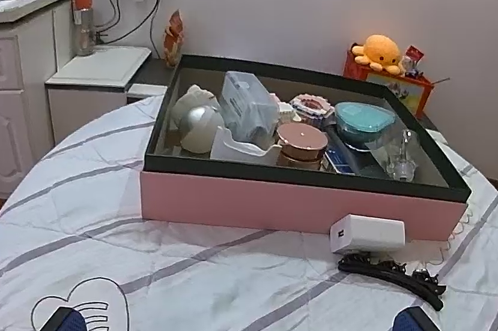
Where in the image do you see the orange plush octopus, and how far from the camera (in m)? If it isn't there, say "none".
Answer:
column 384, row 52, 1.203 metres
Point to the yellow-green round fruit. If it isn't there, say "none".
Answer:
none
At which pixel can you see the black hair clip, and how far away, in m? If it isn't there, say "none".
Answer:
column 393, row 277, 0.268 metres
need width of the white charger
Use a full sentence. If it isn't there, say "none".
Answer:
The real width of the white charger is roughly 0.027 metres.
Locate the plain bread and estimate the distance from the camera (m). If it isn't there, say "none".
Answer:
none
Point to a teal container, then give the depth in m. If it isn't there, say "none".
Answer:
column 363, row 121, 0.371 metres
